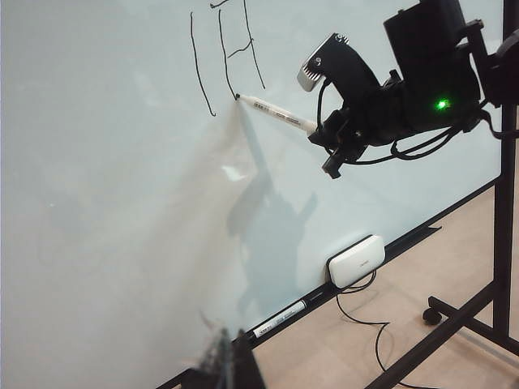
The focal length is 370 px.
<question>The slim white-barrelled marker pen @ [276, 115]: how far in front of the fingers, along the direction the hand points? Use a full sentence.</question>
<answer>The approach depth from the fingertips to the slim white-barrelled marker pen @ [276, 115] is about 17.5 inches.</answer>
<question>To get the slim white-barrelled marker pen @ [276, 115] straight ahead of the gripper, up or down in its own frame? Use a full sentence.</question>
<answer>For pointing at the slim white-barrelled marker pen @ [276, 115], the required vertical shift in the gripper's own frame is down.</answer>
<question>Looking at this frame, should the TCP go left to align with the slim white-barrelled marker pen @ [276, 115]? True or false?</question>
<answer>false</answer>
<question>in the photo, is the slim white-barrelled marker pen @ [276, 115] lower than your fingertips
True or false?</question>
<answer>False.</answer>
